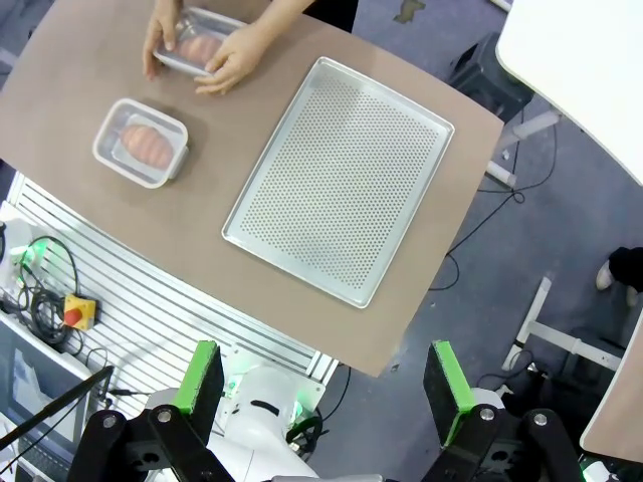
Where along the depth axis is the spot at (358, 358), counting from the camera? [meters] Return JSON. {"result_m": 0.691}
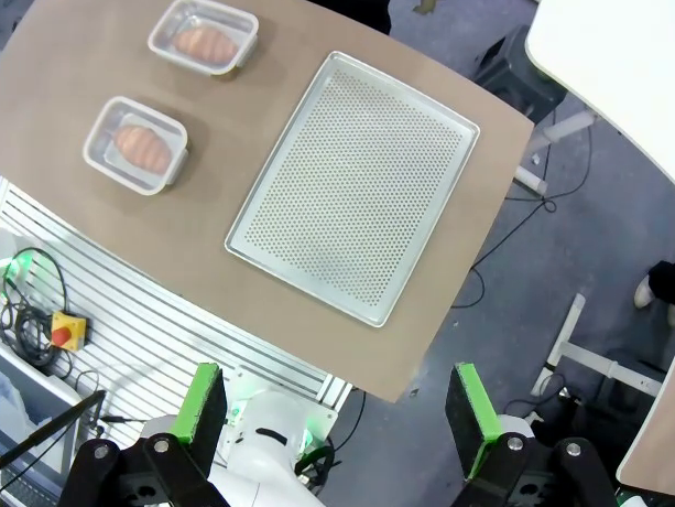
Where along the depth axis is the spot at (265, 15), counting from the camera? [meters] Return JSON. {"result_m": 0.667}
